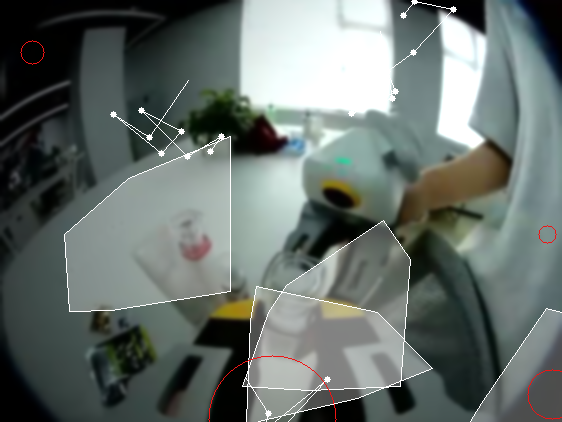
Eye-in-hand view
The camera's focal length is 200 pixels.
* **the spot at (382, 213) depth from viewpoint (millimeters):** 117
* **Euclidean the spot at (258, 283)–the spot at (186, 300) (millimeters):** 148
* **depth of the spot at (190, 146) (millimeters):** 1151
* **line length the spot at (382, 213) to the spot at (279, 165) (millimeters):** 728
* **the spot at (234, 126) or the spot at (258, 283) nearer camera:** spot at (258, 283)
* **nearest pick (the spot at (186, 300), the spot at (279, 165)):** spot at (186, 300)
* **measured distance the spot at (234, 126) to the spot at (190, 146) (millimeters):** 516
